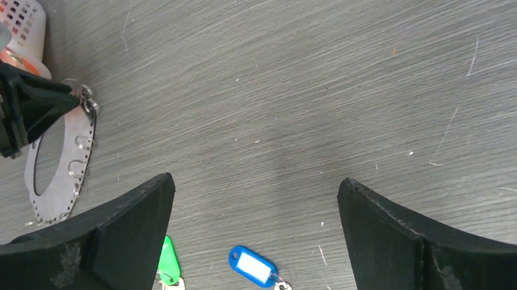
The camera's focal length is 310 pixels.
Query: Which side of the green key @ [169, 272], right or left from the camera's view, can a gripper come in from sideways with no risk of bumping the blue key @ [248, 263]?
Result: Left
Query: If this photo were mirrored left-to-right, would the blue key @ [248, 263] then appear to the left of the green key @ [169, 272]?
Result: Yes
